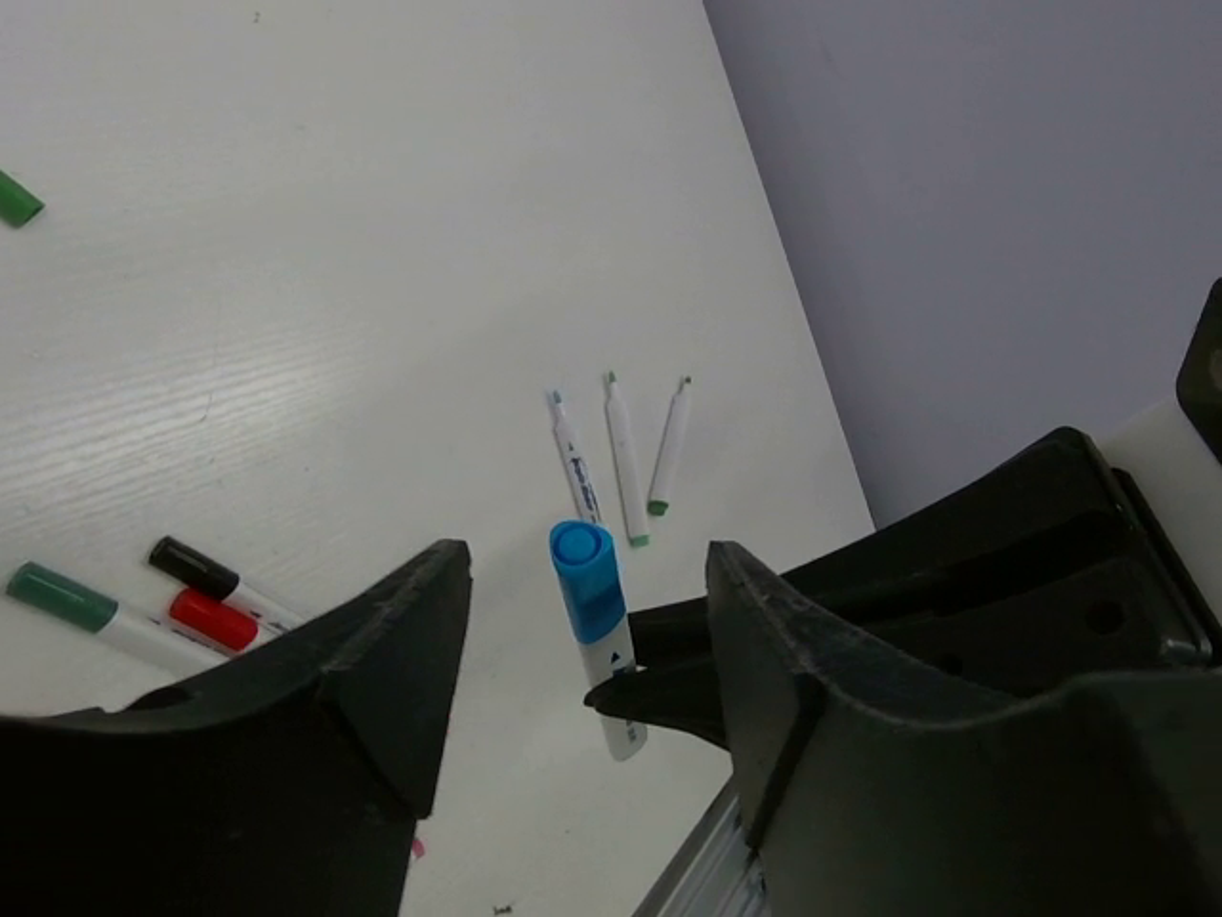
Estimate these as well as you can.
open gripper how much for the blue cap at 583,545? Reply in plain English. Answer: Around 0.5 inches across.
Which is closest to the camera between the blue cap at 583,545 and the green cap at 41,587? Reply in plain English. Answer: That's the blue cap.
